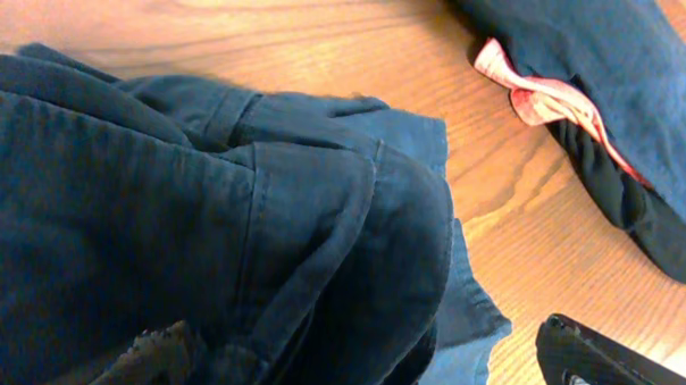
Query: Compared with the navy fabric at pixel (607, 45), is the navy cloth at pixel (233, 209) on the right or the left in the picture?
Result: Left.
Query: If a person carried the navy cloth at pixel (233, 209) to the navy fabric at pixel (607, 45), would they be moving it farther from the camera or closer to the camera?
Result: Farther.
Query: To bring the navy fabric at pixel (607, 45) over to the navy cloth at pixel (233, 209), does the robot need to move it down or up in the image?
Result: Down.
